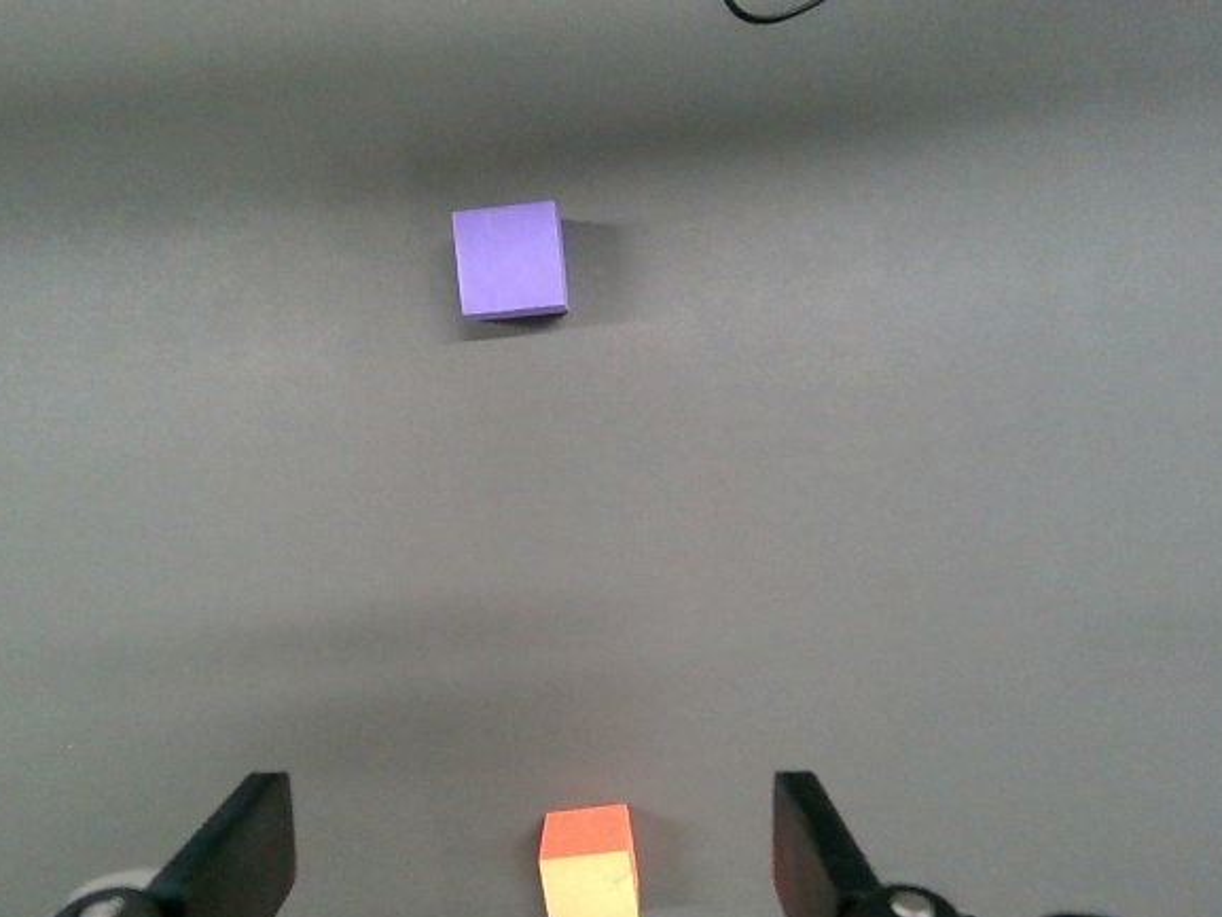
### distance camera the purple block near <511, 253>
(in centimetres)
Approx. 48.6 centimetres.

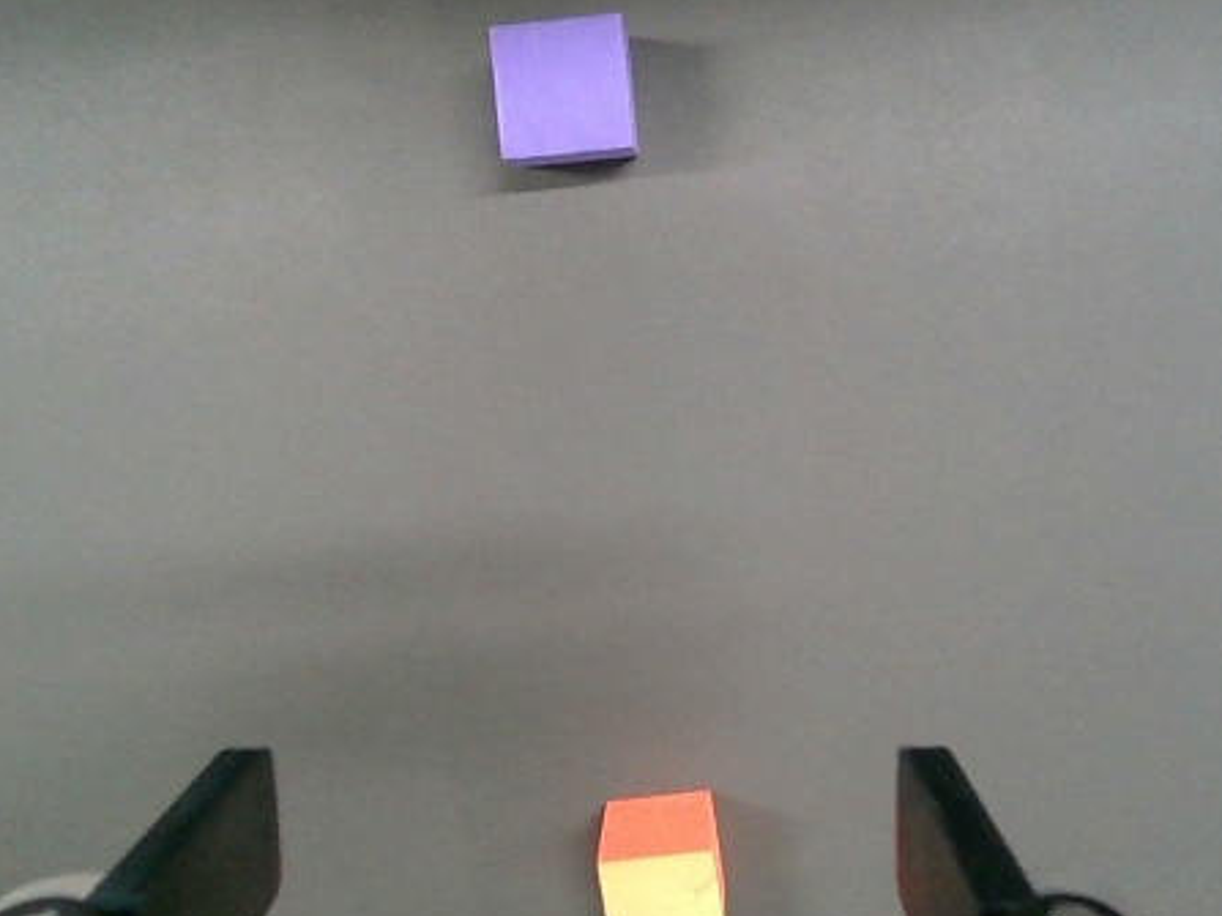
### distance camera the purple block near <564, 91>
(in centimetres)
Approx. 48.9 centimetres.

